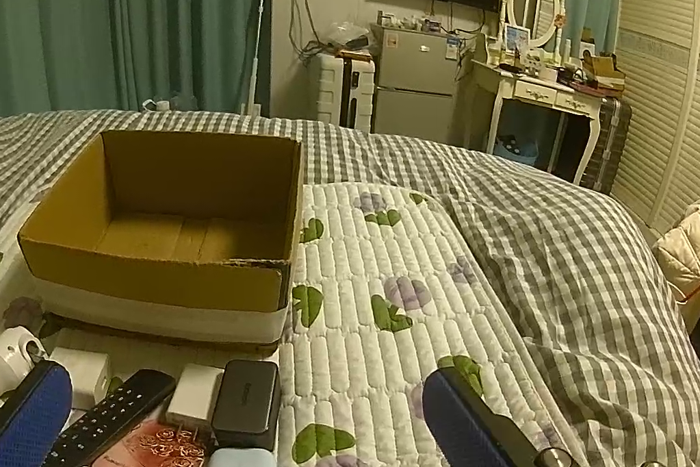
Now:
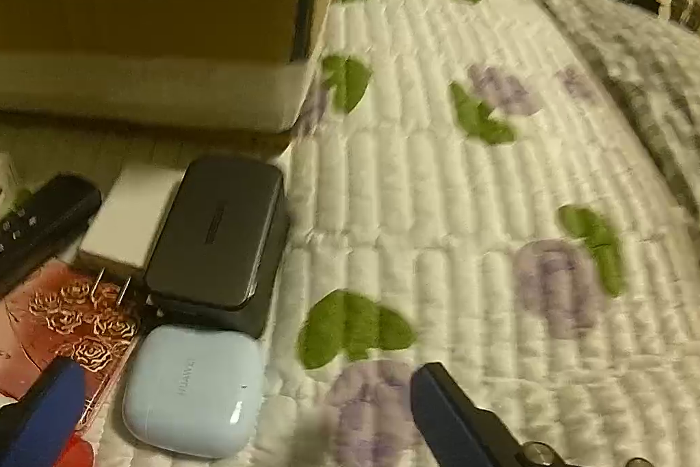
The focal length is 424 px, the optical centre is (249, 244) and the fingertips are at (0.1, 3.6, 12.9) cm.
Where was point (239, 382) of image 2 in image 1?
out of view
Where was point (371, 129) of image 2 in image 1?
[324, 335]
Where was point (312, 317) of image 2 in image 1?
[298, 439]
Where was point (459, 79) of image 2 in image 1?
[378, 292]
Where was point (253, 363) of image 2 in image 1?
[271, 462]
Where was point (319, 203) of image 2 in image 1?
[296, 381]
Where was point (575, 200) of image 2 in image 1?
[451, 352]
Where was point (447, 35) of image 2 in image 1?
[373, 257]
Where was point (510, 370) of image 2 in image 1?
[413, 450]
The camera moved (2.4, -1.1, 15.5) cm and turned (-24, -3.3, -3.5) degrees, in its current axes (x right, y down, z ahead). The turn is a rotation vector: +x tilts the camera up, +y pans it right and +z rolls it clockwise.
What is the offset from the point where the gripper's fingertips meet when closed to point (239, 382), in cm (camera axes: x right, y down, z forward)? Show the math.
In image 1: out of view, so can't triangulate
Estimated depth ~ 13.7 cm
Right of the camera = (x - centre x) * depth / focal length = (239 - 249) * 13.7 / 424 = -0.3 cm
Down from the camera = (y - centre y) * depth / focal length = (382 - 244) * 13.7 / 424 = 4.5 cm
From the fingertips = (right, down, depth) - fingertips = (-0.3, 4.5, 13.7) - (0.1, 3.6, 12.9) = (-0.4, 0.9, 0.8) cm
Is that point where the fingertips would close? maybe
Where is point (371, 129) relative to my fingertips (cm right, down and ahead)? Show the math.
In image 1: (324, 335)
Lens distortion: too large to triangulate
Estimated depth ~ 20.2 cm
Right of the camera ~ 6.1 cm
Down from the camera ~ -5.8 cm
From the fingertips = (right, down, depth) - fingertips = (6.1, -5.8, 20.2) - (0.1, 3.6, 12.9) = (6.0, -9.4, 7.3) cm
Is that point where the fingertips would close? no
